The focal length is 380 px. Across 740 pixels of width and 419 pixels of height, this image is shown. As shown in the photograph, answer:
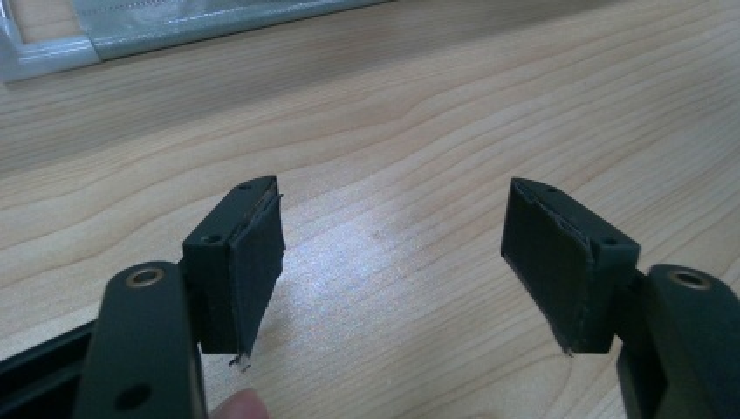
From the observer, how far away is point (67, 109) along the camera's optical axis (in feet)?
0.491

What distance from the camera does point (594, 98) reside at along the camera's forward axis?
214 millimetres

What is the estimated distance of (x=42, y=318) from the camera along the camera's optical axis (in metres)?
0.116

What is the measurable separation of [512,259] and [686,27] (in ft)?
0.959

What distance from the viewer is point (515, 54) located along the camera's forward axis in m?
0.219

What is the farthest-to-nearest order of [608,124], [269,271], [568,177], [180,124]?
[608,124] > [568,177] > [180,124] > [269,271]

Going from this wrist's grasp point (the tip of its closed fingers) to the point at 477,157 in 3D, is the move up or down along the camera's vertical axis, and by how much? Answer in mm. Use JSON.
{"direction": "up", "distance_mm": 20}

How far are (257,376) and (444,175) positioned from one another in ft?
0.357

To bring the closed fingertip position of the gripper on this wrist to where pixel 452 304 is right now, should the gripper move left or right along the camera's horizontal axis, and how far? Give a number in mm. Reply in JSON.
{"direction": "right", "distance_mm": 26}

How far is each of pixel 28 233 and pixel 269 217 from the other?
0.094m

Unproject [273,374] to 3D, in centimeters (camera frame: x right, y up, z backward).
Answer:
(-3.1, -5.3, -12.1)

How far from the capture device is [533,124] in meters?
0.195

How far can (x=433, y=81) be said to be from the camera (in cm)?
19.6

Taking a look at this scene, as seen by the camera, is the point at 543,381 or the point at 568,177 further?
the point at 568,177

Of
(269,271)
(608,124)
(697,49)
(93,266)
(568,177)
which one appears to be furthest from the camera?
(697,49)

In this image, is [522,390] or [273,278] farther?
[522,390]

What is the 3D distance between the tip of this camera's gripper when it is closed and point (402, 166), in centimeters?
6.2

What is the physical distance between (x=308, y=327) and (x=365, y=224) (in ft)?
0.148

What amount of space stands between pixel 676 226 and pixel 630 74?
106mm

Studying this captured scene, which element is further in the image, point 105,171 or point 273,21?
point 273,21

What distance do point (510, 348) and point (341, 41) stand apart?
0.165 m

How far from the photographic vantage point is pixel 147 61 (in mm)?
168

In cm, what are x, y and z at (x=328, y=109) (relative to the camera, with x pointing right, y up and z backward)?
(-1.9, 4.6, -17.5)

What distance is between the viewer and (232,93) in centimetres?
16.9

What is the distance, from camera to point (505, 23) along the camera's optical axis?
23.2 cm

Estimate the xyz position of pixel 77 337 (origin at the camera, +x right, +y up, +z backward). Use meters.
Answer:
(-0.051, -0.022, -0.065)

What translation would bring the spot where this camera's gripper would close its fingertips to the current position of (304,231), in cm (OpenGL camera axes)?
(-3.0, -1.3, -3.7)
